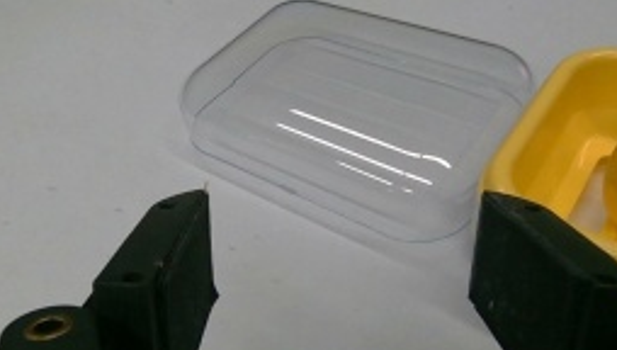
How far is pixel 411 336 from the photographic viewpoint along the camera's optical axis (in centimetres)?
16.0

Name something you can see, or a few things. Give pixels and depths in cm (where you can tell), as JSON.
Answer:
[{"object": "clear plastic lid", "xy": [355, 115]}, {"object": "white worktop", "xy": [3, 164], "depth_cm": 23.7}, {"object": "yellow tray", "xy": [550, 144], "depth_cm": 18.1}]

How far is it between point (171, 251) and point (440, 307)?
4.39 inches

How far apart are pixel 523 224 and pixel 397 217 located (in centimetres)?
10.3

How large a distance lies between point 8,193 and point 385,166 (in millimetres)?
160

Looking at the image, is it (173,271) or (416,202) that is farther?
(416,202)

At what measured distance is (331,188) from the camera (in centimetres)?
20.6

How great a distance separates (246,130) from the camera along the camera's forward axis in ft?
0.770

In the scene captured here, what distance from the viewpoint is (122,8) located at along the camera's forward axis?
1.069 ft

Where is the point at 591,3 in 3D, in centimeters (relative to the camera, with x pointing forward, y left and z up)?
(27.6, -14.3, 8.6)

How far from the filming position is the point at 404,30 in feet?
0.905

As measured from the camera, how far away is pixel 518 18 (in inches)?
10.77

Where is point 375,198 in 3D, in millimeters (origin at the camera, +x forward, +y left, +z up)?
(200, -25, -9)

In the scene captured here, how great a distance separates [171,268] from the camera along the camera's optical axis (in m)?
0.076

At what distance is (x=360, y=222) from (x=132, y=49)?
0.575 ft

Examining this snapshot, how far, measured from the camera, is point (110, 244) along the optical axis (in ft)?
0.649

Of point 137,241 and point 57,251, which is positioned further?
point 57,251

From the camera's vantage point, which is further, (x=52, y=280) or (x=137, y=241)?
(x=52, y=280)
